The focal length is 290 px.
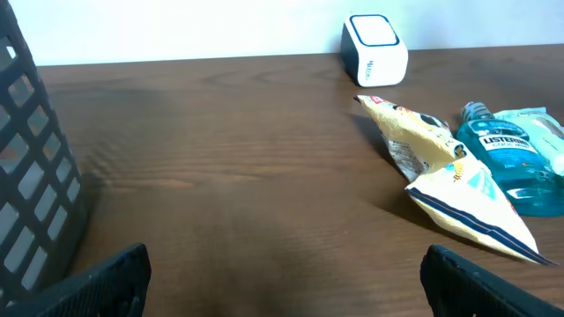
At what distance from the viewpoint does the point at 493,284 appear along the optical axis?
0.07 metres

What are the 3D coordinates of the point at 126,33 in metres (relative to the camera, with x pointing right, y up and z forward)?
(-0.286, 0.228, 0.515)

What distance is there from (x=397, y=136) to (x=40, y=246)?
1.054 ft

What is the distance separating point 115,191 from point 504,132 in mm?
446

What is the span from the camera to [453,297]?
79 mm

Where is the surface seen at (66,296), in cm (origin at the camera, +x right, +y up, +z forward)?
(-4.9, -3.1, 6.4)

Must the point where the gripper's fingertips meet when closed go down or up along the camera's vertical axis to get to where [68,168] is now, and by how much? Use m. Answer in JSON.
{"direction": "up", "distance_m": 0.026}

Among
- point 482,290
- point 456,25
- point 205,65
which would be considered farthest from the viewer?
point 456,25

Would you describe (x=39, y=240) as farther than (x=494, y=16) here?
No

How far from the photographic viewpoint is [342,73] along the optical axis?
52.6 cm

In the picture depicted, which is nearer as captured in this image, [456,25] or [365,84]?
[365,84]

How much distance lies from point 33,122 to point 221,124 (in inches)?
8.87

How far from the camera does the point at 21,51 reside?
0.18 m

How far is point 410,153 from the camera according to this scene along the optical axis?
0.30 meters

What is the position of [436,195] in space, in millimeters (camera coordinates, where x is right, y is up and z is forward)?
(130, -31, 242)

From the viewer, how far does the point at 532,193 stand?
0.923ft

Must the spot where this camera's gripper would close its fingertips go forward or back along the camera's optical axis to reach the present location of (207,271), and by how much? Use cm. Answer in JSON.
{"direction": "forward", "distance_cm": 14.5}

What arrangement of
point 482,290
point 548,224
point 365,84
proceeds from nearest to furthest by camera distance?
point 482,290
point 548,224
point 365,84

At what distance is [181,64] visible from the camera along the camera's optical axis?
53.8cm

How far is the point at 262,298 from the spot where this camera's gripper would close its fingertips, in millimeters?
151

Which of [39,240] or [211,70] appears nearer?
[39,240]

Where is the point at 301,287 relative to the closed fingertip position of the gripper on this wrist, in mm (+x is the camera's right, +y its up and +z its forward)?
(16, -70, 136)

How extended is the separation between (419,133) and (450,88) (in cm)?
27.4

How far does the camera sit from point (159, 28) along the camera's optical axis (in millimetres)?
518

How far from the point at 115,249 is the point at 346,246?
0.21m

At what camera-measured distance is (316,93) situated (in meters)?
0.47

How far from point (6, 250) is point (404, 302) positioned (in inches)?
10.53
